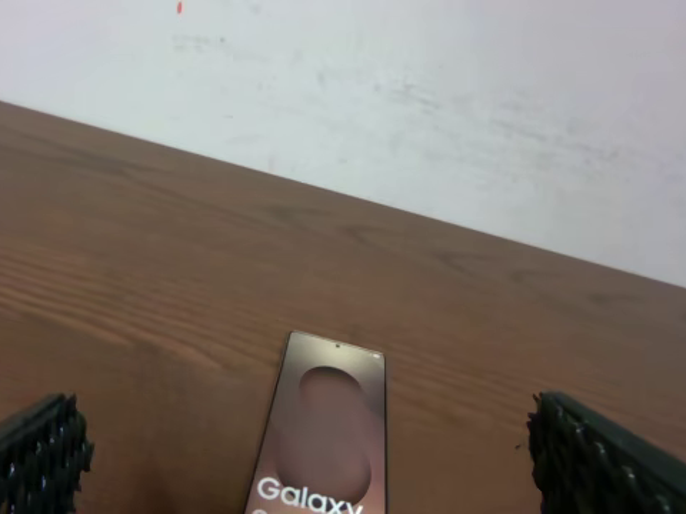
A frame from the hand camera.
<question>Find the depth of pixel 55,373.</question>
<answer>10.5 inches</answer>
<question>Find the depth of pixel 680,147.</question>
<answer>23.6 inches</answer>
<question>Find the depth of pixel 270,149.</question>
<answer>23.4 inches</answer>
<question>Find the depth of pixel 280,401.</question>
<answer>11.6 inches</answer>
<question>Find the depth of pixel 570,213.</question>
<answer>25.3 inches</answer>
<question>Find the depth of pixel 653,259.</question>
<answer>26.8 inches</answer>
